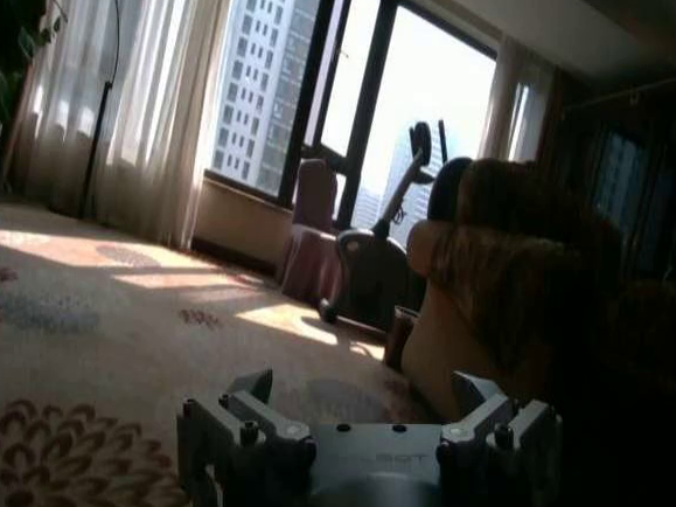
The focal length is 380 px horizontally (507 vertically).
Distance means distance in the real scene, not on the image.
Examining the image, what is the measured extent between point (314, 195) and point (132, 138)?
1505 millimetres

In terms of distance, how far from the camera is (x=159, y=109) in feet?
9.952

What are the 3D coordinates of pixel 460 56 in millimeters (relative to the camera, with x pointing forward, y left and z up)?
(3846, -1256, 1510)

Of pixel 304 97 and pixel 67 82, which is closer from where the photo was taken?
pixel 67 82

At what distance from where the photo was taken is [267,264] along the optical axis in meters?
3.427

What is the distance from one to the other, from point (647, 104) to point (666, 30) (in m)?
0.408

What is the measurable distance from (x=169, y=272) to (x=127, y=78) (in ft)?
4.732

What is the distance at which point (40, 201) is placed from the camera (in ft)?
9.352

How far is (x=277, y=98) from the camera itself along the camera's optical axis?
11.426 ft

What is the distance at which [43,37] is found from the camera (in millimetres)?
2450

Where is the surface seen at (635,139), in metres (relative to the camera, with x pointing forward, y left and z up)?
(3.332, -2.670, 0.765)

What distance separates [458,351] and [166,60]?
9.157ft

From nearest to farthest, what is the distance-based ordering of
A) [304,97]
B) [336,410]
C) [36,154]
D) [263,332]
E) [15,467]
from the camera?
[15,467]
[336,410]
[263,332]
[36,154]
[304,97]

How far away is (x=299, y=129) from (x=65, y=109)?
1839 millimetres

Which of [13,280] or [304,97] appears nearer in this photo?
[13,280]

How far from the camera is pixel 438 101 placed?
12.528 ft

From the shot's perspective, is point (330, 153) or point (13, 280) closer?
point (13, 280)

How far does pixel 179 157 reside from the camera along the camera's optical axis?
10.072 ft

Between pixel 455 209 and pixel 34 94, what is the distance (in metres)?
3.070

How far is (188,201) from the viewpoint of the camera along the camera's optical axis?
10.244ft

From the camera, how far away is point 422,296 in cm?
285.6

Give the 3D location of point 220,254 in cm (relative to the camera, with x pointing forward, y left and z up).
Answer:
(331.5, 102.7, -0.3)

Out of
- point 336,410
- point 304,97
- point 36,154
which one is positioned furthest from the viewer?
point 304,97
